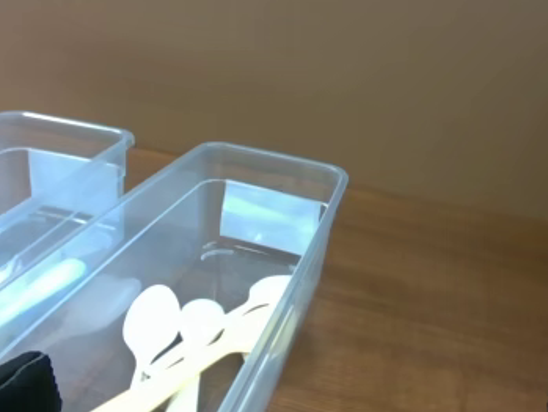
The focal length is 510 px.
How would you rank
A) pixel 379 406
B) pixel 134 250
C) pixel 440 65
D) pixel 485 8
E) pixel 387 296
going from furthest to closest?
pixel 440 65
pixel 485 8
pixel 387 296
pixel 134 250
pixel 379 406

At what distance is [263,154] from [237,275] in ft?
0.342

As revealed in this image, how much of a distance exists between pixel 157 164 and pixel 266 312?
313 millimetres

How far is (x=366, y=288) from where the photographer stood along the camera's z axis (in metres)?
0.437

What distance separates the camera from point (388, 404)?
32.7 centimetres

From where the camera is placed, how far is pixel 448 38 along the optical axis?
1.730 feet

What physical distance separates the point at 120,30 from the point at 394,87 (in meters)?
0.335

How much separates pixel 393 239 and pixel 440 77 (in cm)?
18.8

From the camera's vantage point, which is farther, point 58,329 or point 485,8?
point 485,8

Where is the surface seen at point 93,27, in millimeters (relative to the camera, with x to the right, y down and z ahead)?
(-218, -217, 625)

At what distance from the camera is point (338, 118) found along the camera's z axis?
59.7 centimetres

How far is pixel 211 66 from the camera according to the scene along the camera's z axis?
0.609m

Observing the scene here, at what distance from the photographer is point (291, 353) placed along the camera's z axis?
1.184 feet

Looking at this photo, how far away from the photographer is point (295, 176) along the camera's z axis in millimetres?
428

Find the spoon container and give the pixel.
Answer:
(308, 252)

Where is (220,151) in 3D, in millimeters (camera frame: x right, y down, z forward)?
(-45, -47, 439)

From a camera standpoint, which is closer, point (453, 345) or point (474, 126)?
point (453, 345)

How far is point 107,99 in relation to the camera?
66.5 centimetres
